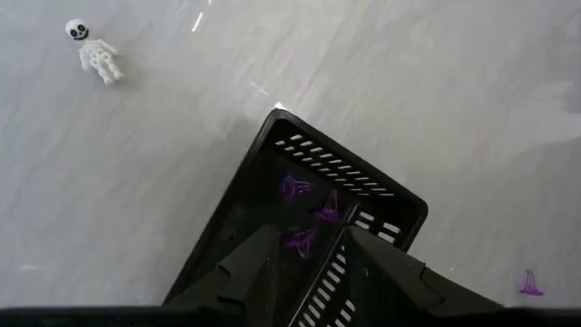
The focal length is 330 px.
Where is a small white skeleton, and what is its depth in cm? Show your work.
Position in the image: (98, 51)
Opposite edges: (82, 65), (102, 41)
Span in pixels = √((102 − 82)² + (65 − 41)²) = 31 px
Actual span ≈ 1.7 cm
Depth = focal length × actual span ÷ span in pixels = 330 × 1.7 ÷ 31 = 18.1 cm
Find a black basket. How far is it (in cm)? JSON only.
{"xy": [301, 175], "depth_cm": 22.0}
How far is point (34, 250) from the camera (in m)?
0.186
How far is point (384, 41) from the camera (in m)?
0.227
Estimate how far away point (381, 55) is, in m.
0.227
